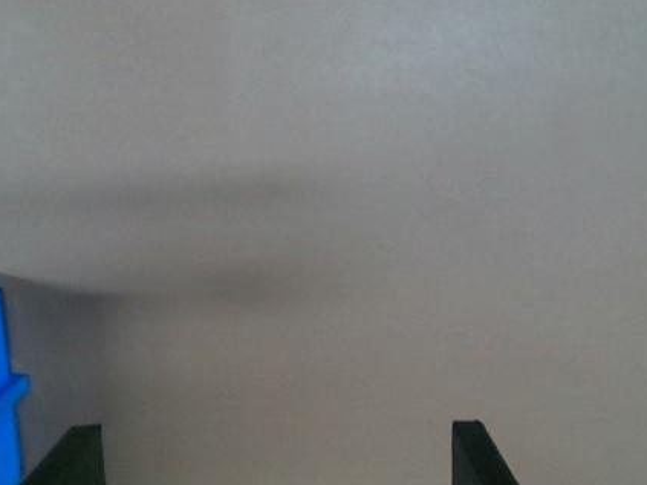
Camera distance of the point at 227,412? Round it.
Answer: about 64 cm
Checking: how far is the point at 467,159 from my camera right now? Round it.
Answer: about 57 cm
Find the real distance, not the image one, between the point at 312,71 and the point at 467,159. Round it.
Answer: about 17 cm
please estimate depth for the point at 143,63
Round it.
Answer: about 56 cm
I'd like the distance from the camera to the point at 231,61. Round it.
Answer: about 55 cm
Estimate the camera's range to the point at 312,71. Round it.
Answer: about 55 cm
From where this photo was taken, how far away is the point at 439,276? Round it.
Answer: about 60 cm
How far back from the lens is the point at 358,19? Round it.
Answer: about 54 cm
